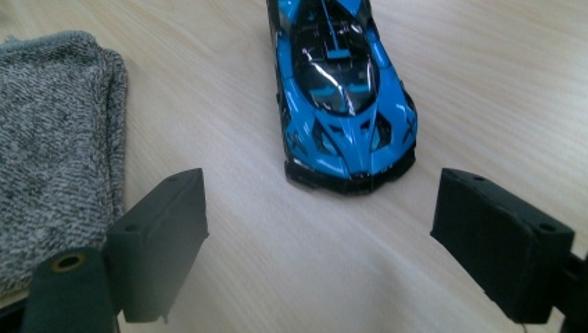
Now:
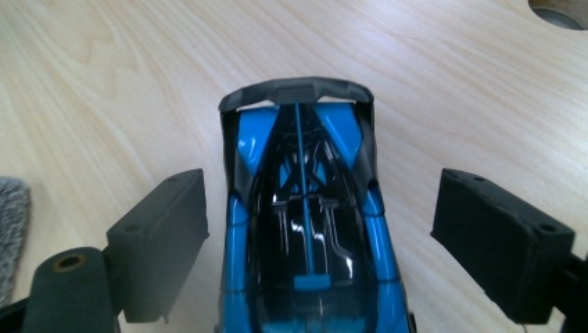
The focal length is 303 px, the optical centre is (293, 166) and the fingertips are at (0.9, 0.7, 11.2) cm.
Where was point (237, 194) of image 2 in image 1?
[282, 29]
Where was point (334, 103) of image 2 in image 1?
out of view
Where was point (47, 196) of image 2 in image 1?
[136, 65]
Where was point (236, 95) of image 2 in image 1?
out of view
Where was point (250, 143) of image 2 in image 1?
[287, 3]
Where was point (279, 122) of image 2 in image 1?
out of view
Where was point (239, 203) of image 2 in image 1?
[283, 34]
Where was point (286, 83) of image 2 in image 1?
out of view
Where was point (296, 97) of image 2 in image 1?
out of view
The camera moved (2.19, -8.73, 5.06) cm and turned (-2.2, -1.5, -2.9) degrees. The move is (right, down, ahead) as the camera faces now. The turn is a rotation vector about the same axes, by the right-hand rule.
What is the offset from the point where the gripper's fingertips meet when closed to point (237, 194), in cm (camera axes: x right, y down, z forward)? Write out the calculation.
In image 1: (282, 29)
Lens distortion: small
With the camera's turn undone = (282, 29) rotated by (2.2, 1.5, 2.9) degrees = (297, 15)
Disparity in y = 15 - 194 = -179 px
Pixels from centre = 15 - 166 = -151 px
Depth = (focal length * move down - pixels from centre * move ahead) / disparity = (303 * (-8.73) - (-151) * 5.06) / (-179) = (-2645.19 - (-764.06)) / (-179) = -1881.13 / (-179) = 10.5 cm
Right of the camera = (x - centre x) * depth / focal length = (237 - 293) * 10.5 / 303 = -1.9 cm
Down from the camera = (y - centre y) * depth / focal length = (194 - 166) * 10.5 / 303 = 1.0 cm
From the fingertips = (right, down, depth) - fingertips = (-1.9, 1.0, 10.5) - (0.9, 0.7, 11.2) = (-2.8, 0.3, -0.7) cm
Between the fingers? maybe
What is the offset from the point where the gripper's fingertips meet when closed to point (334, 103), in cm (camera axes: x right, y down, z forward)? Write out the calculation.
In image 1: out of view, so can't triangulate
Depth: about 12.6 cm
Right of the camera = (x - centre x) * depth / focal length = (334 - 293) * 12.6 / 303 = 1.7 cm
Down from the camera = (y - centre y) * depth / focal length = (103 - 166) * 12.6 / 303 = -2.6 cm
From the fingertips = (right, down, depth) - fingertips = (1.7, -2.6, 12.6) - (0.9, 0.7, 11.2) = (0.8, -3.3, 1.4) cm
Between the fingers? no
